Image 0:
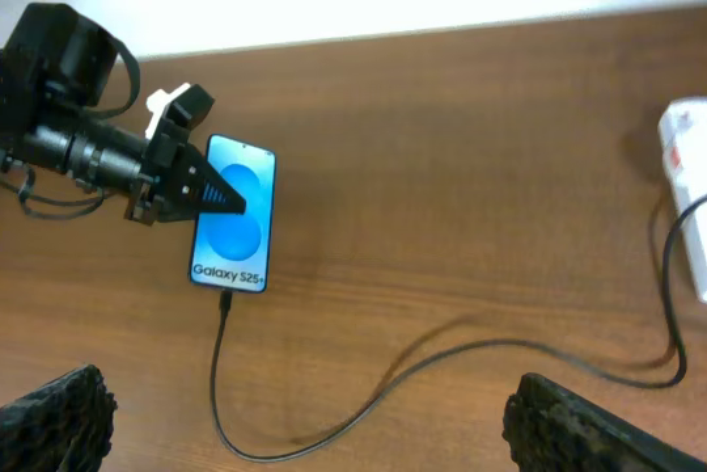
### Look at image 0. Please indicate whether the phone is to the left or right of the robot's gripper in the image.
left

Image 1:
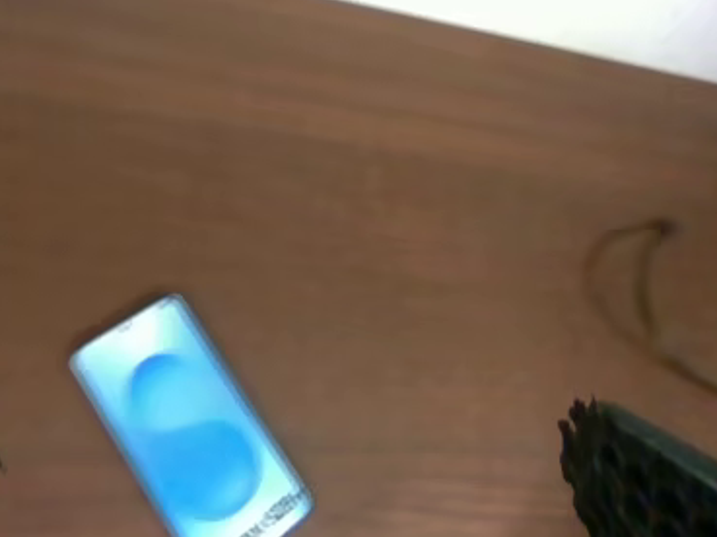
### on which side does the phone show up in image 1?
left

